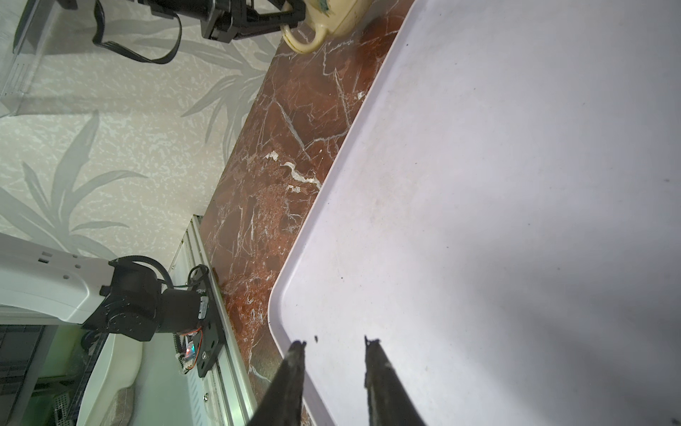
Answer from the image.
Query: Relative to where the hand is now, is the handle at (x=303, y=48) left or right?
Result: For the handle at (x=303, y=48), it's left.
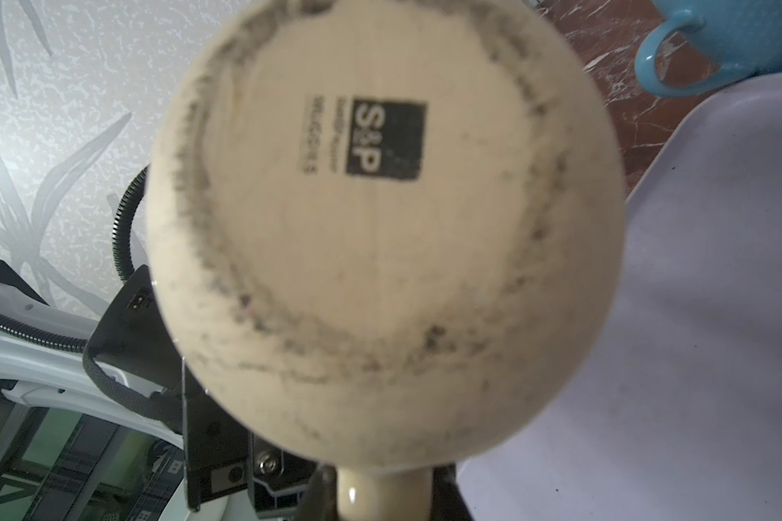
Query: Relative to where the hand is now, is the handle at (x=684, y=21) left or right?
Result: For the handle at (x=684, y=21), it's right.
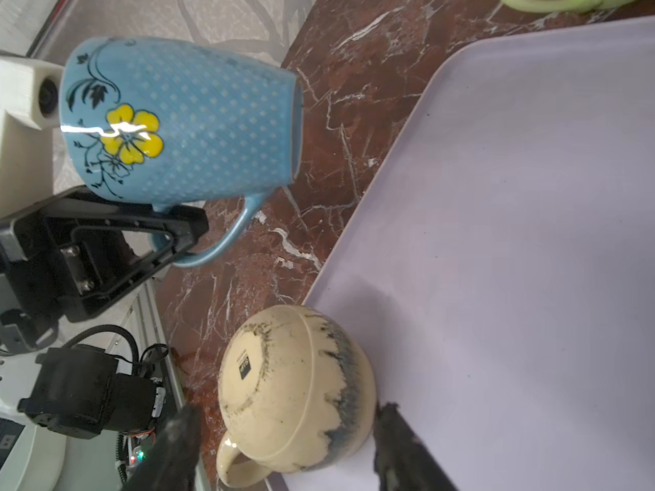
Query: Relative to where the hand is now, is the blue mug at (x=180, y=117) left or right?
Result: For the blue mug at (x=180, y=117), it's left.
